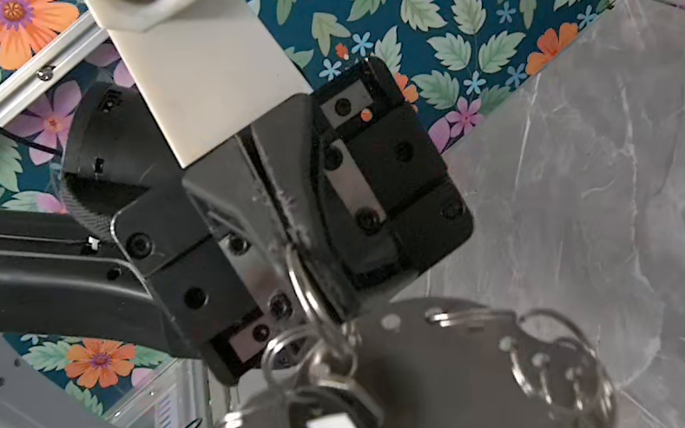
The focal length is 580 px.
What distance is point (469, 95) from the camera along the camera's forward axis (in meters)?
0.84

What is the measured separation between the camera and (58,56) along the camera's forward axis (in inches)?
25.70

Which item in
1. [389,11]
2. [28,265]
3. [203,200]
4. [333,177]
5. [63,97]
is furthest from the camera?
[389,11]

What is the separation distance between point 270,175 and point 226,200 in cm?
1.2

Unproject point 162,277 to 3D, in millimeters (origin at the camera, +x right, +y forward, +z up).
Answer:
(-55, 192, -17)

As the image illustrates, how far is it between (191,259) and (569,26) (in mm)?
794

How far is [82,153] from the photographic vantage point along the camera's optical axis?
0.26 metres

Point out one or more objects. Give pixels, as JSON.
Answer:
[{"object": "small rings", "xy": [300, 353]}]

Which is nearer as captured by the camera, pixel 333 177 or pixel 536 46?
pixel 333 177

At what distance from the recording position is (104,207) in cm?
25.8

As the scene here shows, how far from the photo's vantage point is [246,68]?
0.607ft

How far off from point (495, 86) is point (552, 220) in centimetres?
30.1

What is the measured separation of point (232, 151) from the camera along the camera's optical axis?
0.18 meters

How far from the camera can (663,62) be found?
0.63 metres

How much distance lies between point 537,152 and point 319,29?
1.014 feet

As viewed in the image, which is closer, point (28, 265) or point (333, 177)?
point (333, 177)

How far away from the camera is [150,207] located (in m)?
0.18

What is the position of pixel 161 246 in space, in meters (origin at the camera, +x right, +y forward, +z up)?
(-0.053, 0.186, -0.008)
